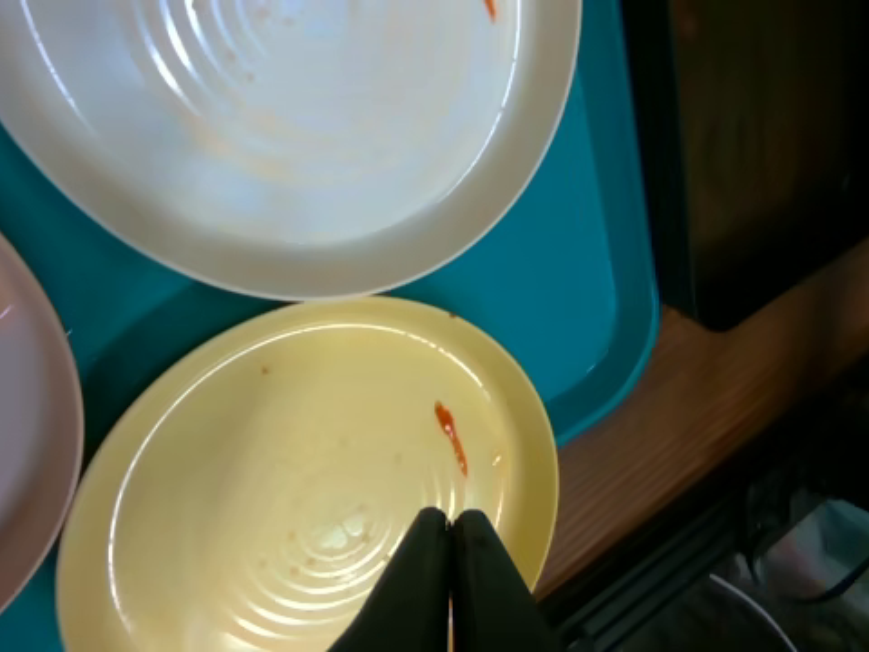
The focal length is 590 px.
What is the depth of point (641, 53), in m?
0.222
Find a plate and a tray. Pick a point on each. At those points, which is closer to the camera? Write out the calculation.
Plate: pixel (274, 462), depth ≈ 21.4 cm
Tray: pixel (784, 84), depth ≈ 29.8 cm
Comparison: 21.4 < 29.8
Closer: plate
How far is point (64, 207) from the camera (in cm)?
16.8
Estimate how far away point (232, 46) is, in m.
0.173
